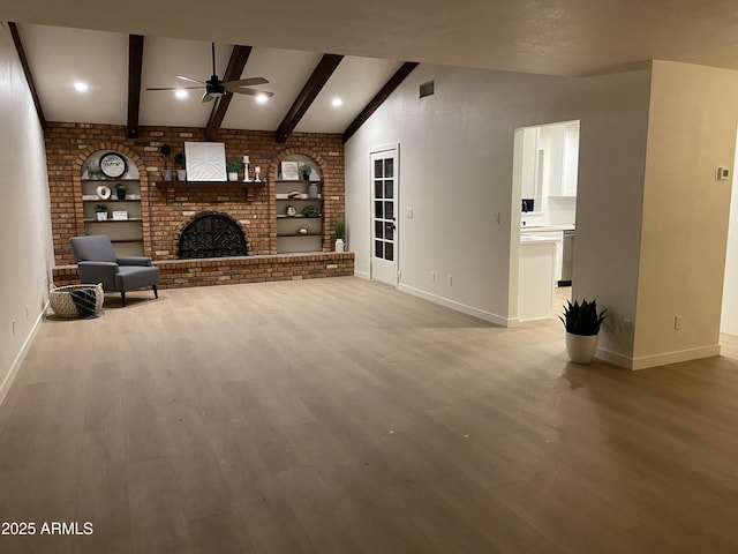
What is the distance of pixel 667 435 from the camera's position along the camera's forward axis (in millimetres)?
3062

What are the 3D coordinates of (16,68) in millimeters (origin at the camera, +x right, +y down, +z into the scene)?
(-3363, -1987, 5270)

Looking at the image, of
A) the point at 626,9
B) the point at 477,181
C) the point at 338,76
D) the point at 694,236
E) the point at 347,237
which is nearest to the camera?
the point at 626,9

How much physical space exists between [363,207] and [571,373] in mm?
5105

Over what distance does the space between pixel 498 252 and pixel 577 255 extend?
1.10 metres

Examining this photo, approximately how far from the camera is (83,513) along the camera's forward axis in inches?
92.0

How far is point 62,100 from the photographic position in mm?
6992

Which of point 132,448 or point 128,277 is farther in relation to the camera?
point 128,277

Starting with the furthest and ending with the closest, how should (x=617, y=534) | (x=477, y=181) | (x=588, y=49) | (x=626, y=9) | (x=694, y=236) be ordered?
(x=477, y=181) → (x=694, y=236) → (x=588, y=49) → (x=626, y=9) → (x=617, y=534)

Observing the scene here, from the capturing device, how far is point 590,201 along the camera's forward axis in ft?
14.4

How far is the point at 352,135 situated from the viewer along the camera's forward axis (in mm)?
8922

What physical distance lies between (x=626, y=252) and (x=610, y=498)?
225 centimetres

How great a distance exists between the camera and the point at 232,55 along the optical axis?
600cm

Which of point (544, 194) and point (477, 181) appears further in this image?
point (544, 194)

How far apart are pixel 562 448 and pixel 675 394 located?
1.30m

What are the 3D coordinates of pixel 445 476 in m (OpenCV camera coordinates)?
(0.37, 0.95, 2.63)

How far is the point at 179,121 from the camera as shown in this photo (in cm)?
809

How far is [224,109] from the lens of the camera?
7438mm

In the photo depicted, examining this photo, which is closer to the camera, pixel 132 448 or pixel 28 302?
pixel 132 448

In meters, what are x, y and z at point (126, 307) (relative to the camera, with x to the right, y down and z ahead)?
(-2.89, 0.36, 6.56)

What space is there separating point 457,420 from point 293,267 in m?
5.74

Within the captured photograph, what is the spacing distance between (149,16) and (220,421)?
7.32ft

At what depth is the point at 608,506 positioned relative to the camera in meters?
2.37
